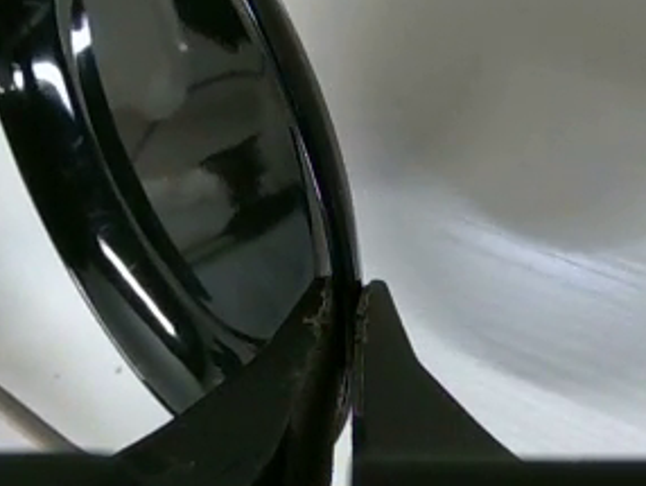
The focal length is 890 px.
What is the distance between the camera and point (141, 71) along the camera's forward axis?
18.9 cm

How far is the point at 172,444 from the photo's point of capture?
0.09 meters

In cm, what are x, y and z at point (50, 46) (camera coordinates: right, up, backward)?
(-6.4, 4.6, -21.0)

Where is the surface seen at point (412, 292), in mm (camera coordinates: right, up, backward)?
(27, -15, -266)

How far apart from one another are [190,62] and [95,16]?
0.106 feet

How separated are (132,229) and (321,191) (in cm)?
9.7

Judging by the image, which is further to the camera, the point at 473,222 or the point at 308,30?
the point at 308,30

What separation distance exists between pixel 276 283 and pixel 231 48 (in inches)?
1.85

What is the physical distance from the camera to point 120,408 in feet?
1.48

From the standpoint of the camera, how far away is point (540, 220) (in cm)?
22.2

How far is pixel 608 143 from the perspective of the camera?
0.20 metres

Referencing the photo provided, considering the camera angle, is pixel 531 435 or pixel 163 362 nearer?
pixel 163 362

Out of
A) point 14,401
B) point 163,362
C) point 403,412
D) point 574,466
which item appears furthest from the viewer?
point 14,401

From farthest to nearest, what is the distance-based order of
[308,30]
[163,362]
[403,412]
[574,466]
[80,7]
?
[308,30] → [163,362] → [80,7] → [403,412] → [574,466]

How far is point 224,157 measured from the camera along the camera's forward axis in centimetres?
18.0

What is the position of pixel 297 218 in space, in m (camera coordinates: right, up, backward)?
(-0.005, 0.005, -0.165)

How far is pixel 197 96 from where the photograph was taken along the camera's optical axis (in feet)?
0.58

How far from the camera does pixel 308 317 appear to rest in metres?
0.13

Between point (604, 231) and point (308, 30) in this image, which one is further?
point (308, 30)

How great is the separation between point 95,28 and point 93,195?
46mm

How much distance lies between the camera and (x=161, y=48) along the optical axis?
7.06 inches

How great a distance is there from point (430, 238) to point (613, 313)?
0.06 meters

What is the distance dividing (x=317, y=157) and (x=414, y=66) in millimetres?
116
